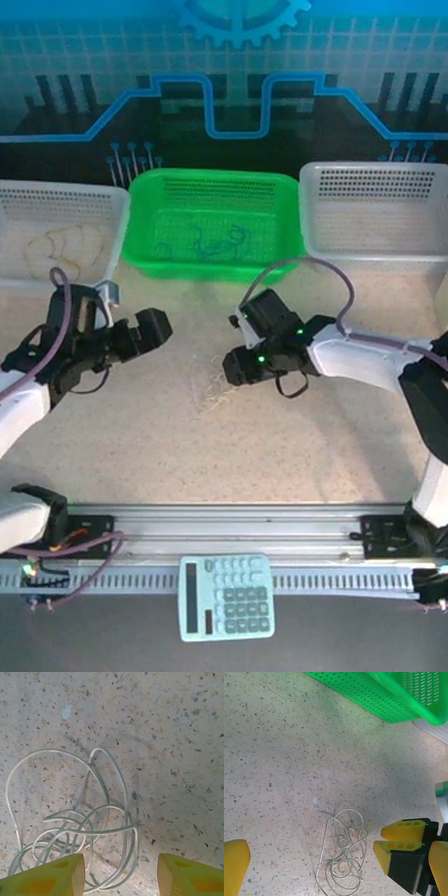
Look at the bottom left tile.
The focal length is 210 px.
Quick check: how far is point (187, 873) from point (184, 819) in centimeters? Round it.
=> 5 cm
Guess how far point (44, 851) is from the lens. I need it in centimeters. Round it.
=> 15 cm
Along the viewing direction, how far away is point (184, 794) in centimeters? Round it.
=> 12 cm
